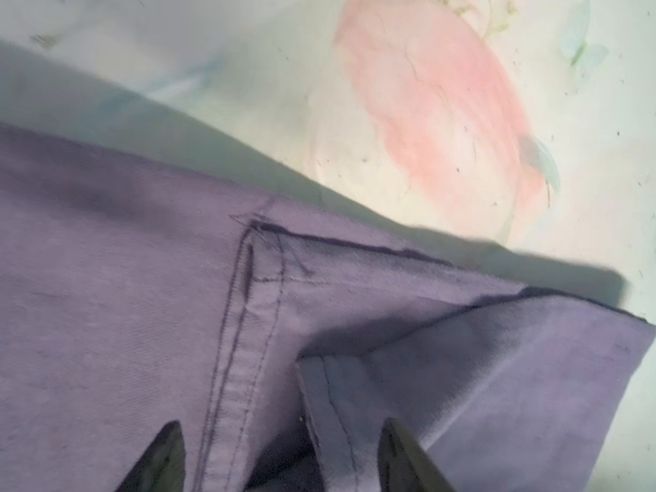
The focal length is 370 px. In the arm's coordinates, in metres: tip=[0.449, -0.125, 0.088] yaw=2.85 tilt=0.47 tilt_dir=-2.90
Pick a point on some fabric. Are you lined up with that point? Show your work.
Fabric: pixel (21, 295)
Going straight down, the gripper lands at: (211, 303)
Offset right in the picture ≈ -0.065 m
Offset up in the picture ≈ 0.015 m
Picture right, in the arm's axes = (cos(yaw), sin(yaw)) = (cos(2.85), sin(2.85)) = (-0.958, 0.287)
Picture up, in the arm's axes = (-sin(yaw), cos(yaw)) = (-0.287, -0.958)
Move = offset right * picture right + offset up * picture up = -0.065 * (-0.958, 0.287) + 0.015 * (-0.287, -0.958) = (0.058, -0.033) m
Goal = tip + move = (0.449, -0.125) + (0.058, -0.033) = (0.507, -0.158) m
Length of the move = sqrt(0.058^2 + (-0.033)^2) = 0.067 m
Lined up (within 0.02 m)? 0.067 >= 0.02, so no
